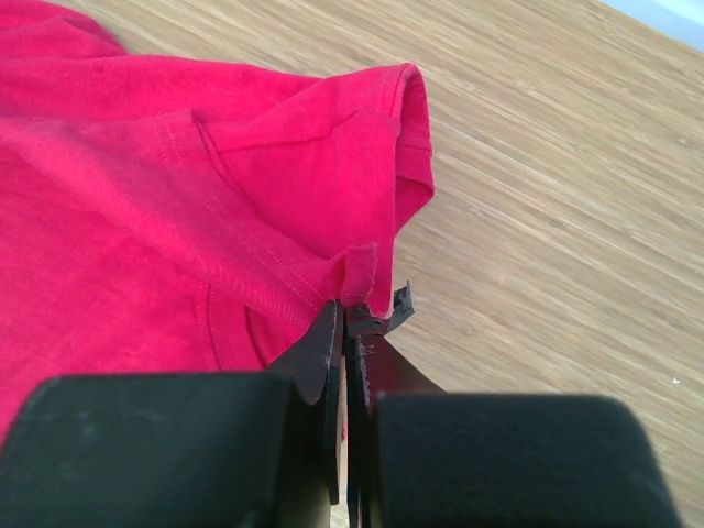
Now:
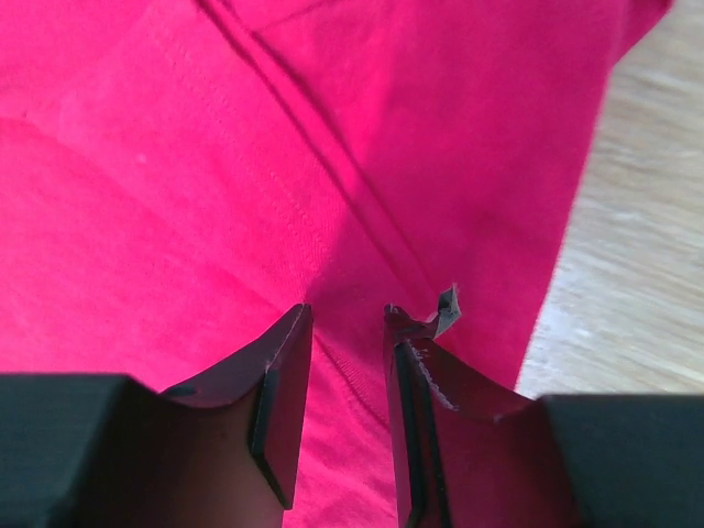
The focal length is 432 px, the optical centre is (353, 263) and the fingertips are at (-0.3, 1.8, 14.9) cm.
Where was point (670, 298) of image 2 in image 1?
[445, 350]
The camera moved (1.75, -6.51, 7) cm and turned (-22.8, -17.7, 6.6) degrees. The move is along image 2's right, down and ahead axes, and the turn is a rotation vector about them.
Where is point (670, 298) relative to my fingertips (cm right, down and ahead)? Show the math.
Match in image 1: (445, 350)
Lens distortion: small
Without the rotation = (445, 350) rotated by (22.8, 17.7, -6.6) degrees = (602, 153)
Parallax in y = 153 - 298 = -145 px
Pixels from centre = 153 - 263 = -110 px
Depth = (focal length * move down - pixels from centre * move ahead) / parallax = (432 * (-6.51) - (-110) * 7) / (-145) = (-2812.32 - (-770)) / (-145) = -2042.32 / (-145) = 14.1 cm
Right of the camera ≈ 10.5 cm
Down from the camera ≈ 1.2 cm
From the fingertips = (right, down, depth) - fingertips = (10.5, 1.2, 14.1) - (-0.3, 1.8, 14.9) = (10.8, -0.6, -0.8) cm
Between the fingers? no
